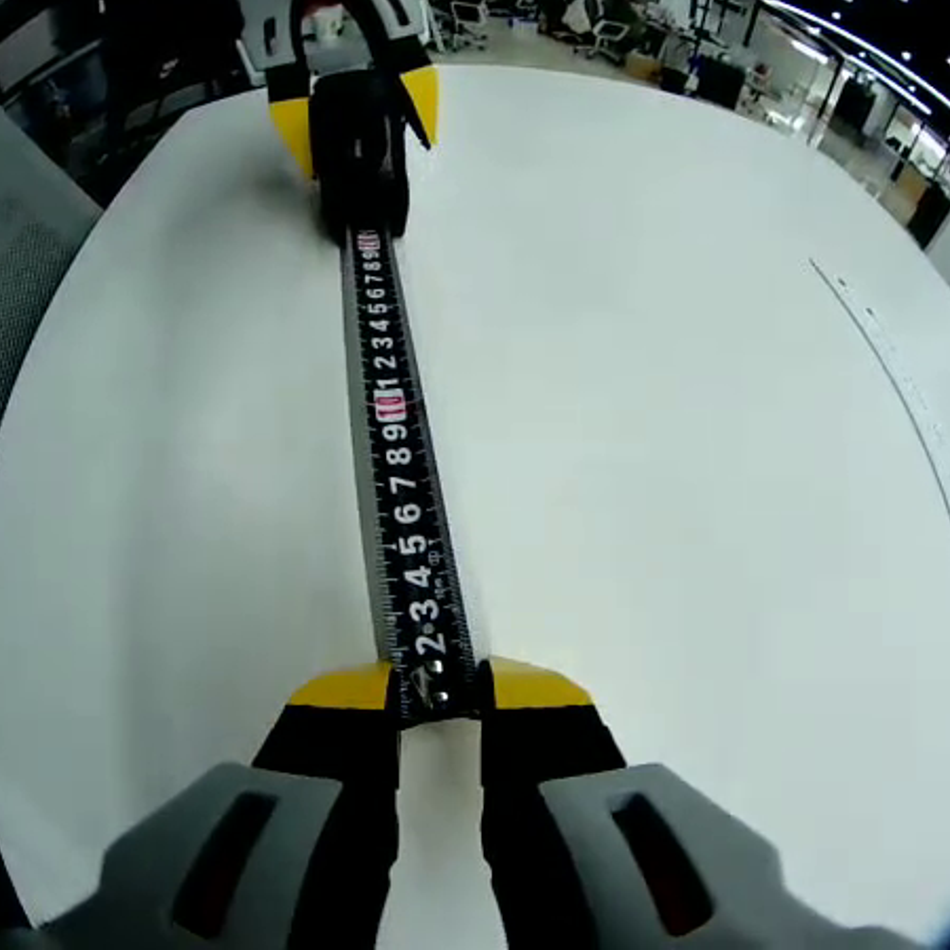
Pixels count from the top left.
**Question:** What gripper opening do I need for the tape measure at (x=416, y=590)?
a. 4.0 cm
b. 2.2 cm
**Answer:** b

